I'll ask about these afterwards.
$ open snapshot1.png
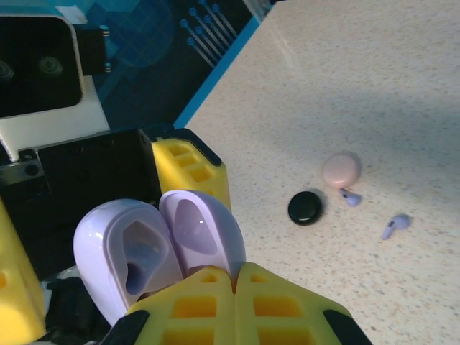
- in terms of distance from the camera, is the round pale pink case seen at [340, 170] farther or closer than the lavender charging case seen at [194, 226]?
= farther
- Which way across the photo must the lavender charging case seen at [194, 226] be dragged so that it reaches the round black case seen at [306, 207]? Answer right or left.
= right
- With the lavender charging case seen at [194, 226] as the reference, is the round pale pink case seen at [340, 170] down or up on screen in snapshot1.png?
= up
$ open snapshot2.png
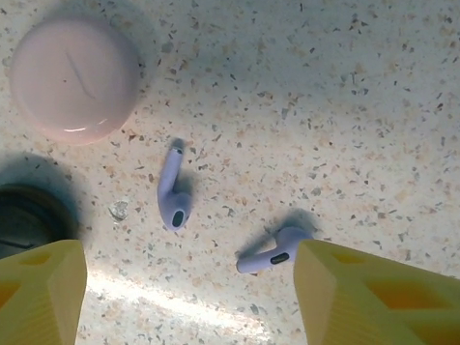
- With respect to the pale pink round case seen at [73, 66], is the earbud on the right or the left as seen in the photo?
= right
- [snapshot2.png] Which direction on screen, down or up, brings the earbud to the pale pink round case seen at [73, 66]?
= up
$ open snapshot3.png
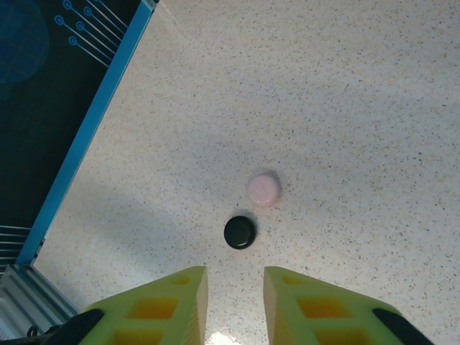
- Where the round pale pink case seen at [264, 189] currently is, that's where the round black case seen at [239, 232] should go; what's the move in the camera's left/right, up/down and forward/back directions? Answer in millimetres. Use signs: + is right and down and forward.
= 35, -62, 1
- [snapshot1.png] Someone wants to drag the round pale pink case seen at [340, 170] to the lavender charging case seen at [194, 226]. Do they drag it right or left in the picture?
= left
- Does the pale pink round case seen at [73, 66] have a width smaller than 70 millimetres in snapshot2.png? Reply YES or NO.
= YES
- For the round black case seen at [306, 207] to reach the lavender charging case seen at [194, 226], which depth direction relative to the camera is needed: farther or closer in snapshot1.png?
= closer
